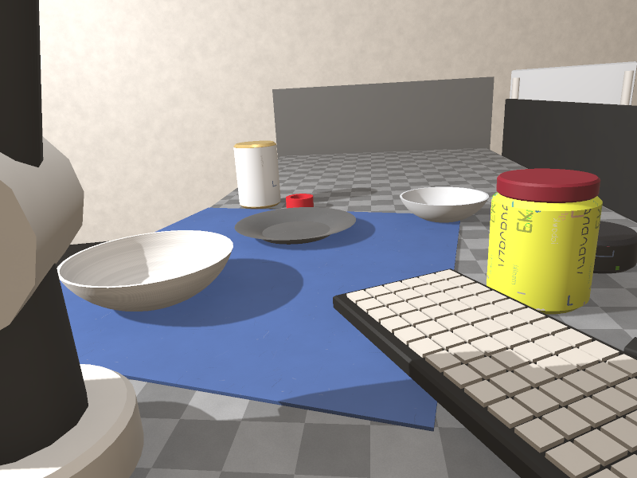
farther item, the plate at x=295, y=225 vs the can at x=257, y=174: can
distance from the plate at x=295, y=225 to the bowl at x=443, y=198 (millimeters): 241
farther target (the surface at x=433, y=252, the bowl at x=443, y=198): bowl at x=443, y=198
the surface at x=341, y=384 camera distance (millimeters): 306
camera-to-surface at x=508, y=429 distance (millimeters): 239
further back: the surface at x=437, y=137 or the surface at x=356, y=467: surface at x=437, y=137
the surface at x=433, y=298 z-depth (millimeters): 385
